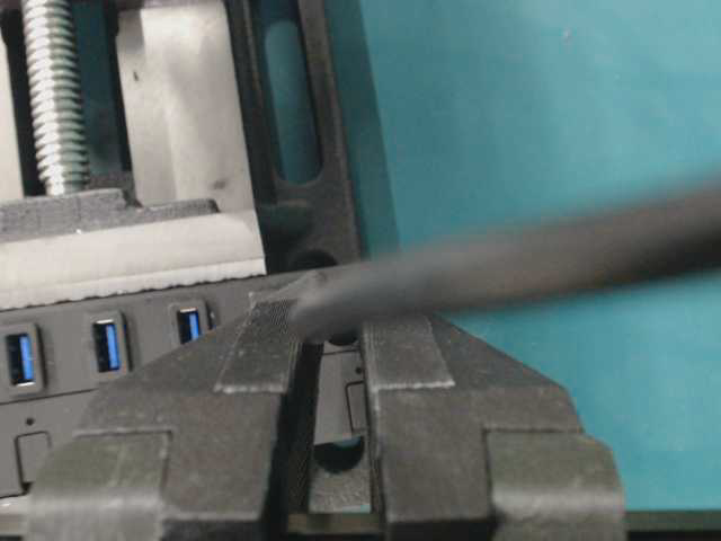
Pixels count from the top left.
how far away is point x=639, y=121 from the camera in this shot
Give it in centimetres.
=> Close to 26.6 centimetres.
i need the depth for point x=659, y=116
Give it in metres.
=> Roughly 0.267 metres.
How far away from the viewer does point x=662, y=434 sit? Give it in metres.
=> It's roughly 0.259 metres from the lens.
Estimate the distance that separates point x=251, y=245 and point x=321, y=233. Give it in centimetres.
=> My estimate is 5.0 centimetres.
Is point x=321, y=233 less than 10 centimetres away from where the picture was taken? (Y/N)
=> N
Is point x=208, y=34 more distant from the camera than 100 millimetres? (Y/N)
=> Y
